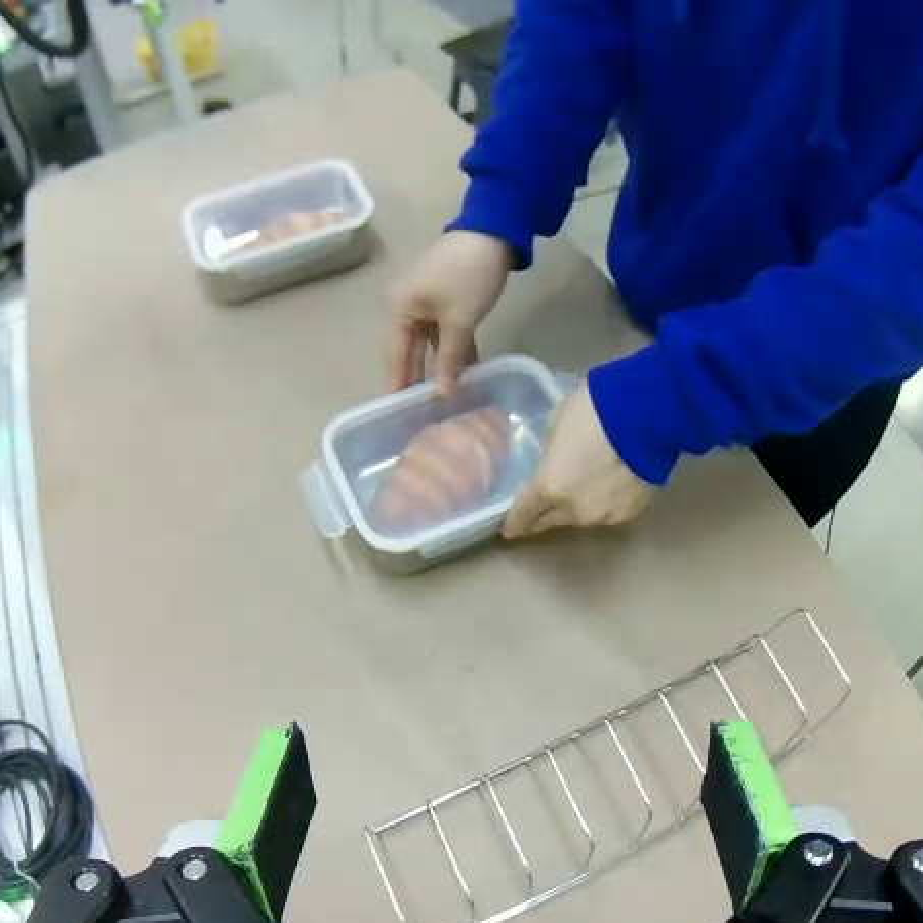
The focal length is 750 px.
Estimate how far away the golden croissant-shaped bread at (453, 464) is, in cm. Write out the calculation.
Physical size ≈ 12.3 cm
Edge pixels: (374, 504), (510, 436)
Size in pixels = √((510 - 374)² + (504 - 436)²) = 152 px
Distance from the camera = focal length · physical size / size in pixels = 750 · 12.3 / 152 = 60.7 cm
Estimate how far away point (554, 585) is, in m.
0.553
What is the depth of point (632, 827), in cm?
45.7
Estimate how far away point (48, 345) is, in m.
0.710
